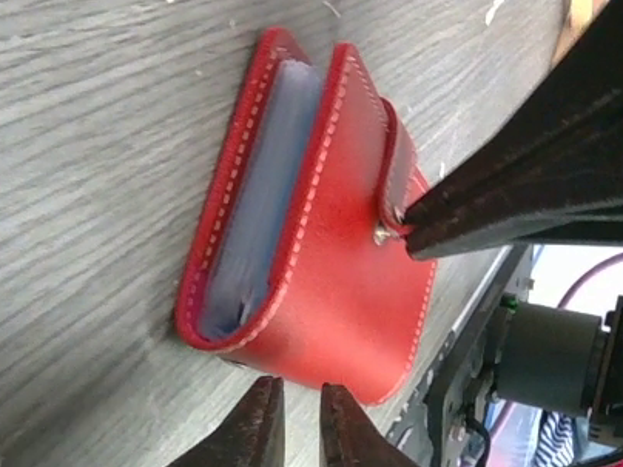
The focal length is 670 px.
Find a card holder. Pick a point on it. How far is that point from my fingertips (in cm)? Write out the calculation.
Where the fingertips would meet: at (298, 395), depth ≈ 14.9 cm
Card holder: at (303, 288), depth ≈ 14.6 cm
Forward = object depth − fingertip depth = 14.6 − 14.9 = -0.3 cm
Right of the fingertips ≈ 0.1 cm
Down from the fingertips ≈ -2.4 cm
Total distance = √(forward² + right² + down²) = √((-0.3)² + 0.1² + (-2.4)²) = 2.4 cm
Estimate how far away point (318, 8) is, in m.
0.171
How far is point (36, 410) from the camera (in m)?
0.114
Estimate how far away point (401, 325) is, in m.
0.210
